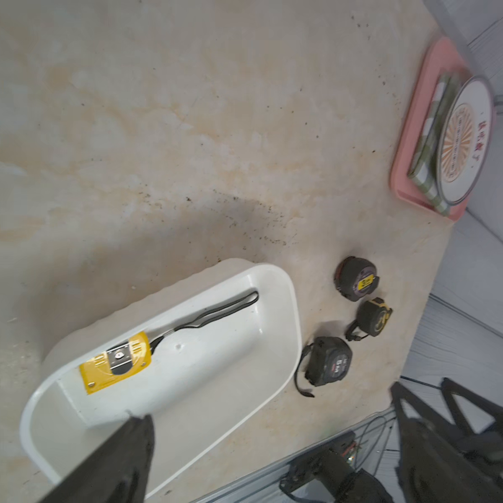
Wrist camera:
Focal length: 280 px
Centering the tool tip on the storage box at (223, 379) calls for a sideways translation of 2.0 inches to the left.
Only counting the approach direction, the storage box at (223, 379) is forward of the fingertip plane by 7.5 inches.
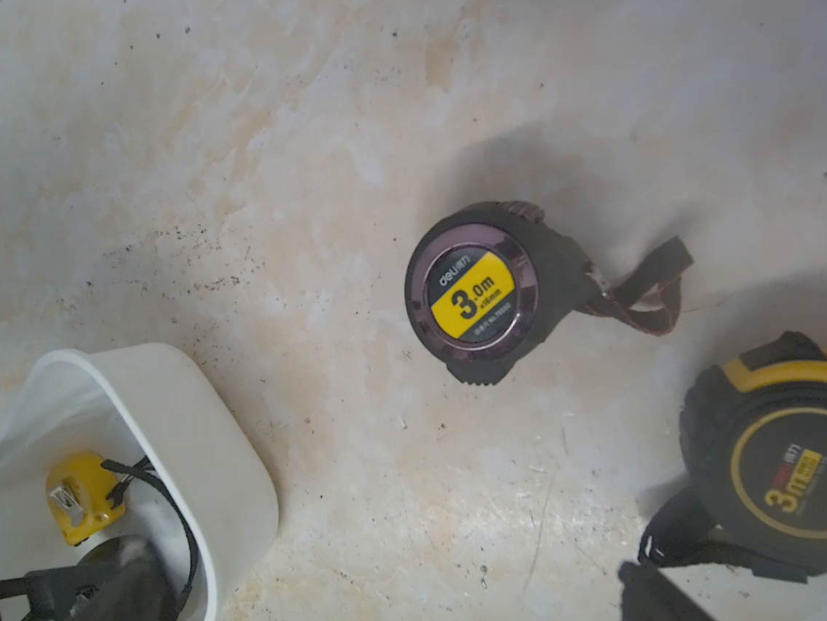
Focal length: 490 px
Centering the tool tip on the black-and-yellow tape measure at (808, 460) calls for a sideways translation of 4.8 inches to the right.
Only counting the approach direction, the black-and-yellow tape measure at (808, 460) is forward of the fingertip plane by 1.9 inches.
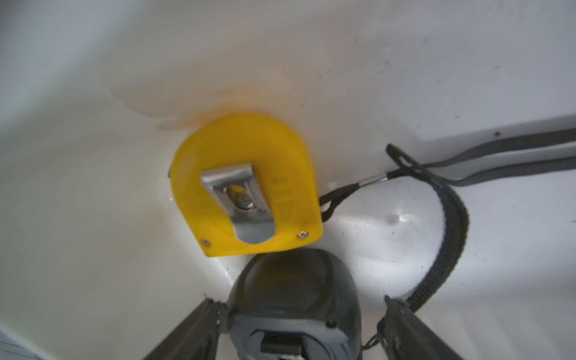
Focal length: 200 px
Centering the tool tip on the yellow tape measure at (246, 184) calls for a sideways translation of 0.6 inches to the left.
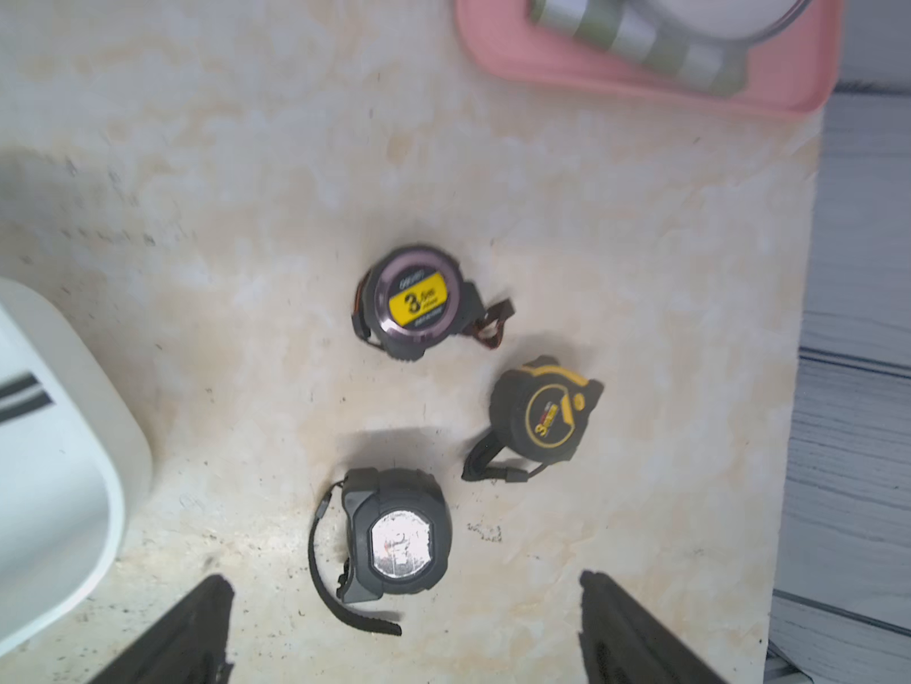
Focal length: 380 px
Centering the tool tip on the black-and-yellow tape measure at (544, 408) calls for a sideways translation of 3.3 inches to the right.
